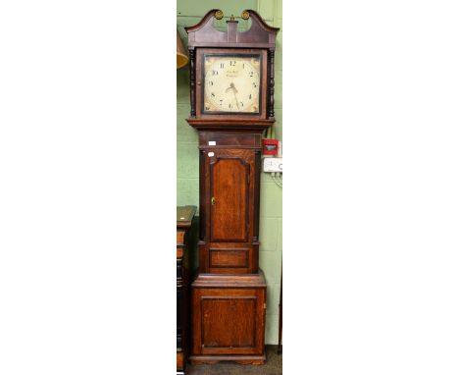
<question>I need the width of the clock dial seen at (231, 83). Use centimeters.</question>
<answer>34.5</answer>
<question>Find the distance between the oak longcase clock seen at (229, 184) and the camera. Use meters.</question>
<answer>3.141</answer>
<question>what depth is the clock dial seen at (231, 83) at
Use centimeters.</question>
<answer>306.6</answer>
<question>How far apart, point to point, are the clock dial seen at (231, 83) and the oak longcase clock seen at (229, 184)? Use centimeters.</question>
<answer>59.6</answer>
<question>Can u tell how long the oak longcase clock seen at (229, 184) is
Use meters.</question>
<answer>2.047</answer>
